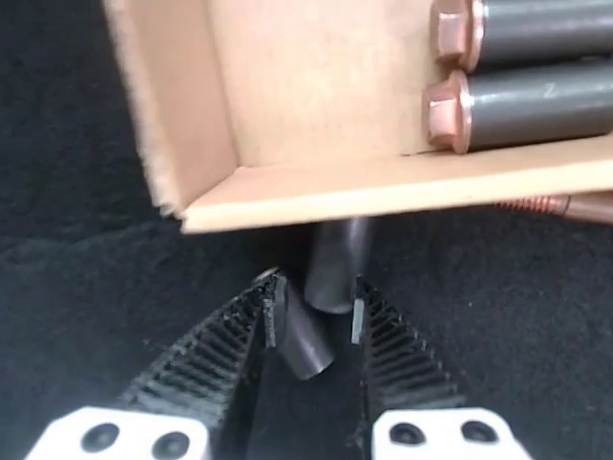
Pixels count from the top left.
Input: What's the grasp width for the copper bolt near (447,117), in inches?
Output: Roughly 0.5 in.
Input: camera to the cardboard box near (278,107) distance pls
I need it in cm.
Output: Roughly 14.3 cm from the viewpoint.
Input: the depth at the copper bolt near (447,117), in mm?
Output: Around 125 mm.
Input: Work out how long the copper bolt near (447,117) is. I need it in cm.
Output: around 2.0 cm
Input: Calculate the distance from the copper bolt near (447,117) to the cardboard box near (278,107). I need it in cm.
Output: Looks like 5.3 cm.
